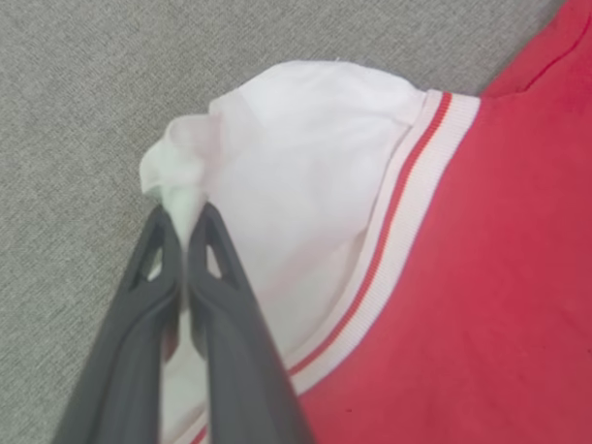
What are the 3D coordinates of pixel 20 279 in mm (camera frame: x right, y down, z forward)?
(-106, 23, 171)

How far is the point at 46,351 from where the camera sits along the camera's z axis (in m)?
0.168

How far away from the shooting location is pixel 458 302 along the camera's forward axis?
0.626 ft

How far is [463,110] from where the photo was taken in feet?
0.658

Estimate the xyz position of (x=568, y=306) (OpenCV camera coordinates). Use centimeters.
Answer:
(9.9, 3.1, 19.7)

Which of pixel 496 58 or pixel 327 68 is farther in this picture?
pixel 496 58

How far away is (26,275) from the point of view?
172mm

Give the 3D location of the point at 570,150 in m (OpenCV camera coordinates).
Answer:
(0.108, -0.029, 0.207)

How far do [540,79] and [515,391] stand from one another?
0.123 meters

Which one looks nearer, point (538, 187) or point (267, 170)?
point (267, 170)

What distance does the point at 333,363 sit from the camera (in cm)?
18.1

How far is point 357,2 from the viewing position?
0.208 m

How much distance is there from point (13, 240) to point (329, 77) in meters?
0.141

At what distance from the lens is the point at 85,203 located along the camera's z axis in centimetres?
17.9

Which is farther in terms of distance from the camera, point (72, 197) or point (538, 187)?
point (538, 187)

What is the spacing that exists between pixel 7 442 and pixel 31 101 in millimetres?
137

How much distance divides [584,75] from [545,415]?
13.6 centimetres

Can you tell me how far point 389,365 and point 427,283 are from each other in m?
0.033

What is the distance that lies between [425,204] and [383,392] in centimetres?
7.1

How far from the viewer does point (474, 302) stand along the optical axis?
0.629 ft

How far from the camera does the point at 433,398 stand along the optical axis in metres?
0.184
